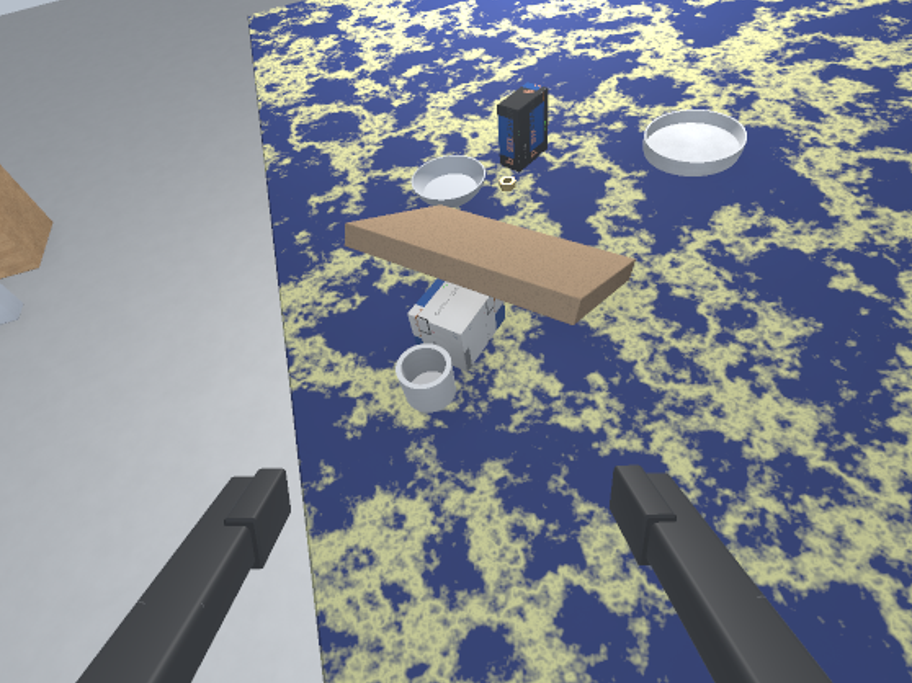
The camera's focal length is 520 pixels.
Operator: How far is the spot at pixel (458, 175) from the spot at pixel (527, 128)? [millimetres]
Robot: 74 millimetres
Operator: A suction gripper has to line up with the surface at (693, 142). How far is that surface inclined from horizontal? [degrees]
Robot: 0 degrees
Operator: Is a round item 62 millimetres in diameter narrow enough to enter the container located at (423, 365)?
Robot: No
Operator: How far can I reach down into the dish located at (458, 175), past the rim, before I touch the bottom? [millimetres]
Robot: 14 millimetres
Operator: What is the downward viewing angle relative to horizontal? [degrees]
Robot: 50 degrees
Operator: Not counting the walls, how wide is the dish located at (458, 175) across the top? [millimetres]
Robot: 65 millimetres
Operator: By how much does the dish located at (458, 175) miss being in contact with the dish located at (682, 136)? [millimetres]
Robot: 144 millimetres
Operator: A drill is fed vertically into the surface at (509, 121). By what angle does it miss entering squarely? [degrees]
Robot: 90 degrees
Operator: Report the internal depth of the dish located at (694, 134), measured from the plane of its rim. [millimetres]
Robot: 11 millimetres
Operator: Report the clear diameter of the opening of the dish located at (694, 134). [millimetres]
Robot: 81 millimetres
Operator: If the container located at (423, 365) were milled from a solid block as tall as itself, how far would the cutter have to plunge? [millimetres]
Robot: 25 millimetres
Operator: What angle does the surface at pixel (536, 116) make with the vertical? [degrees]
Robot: 0 degrees
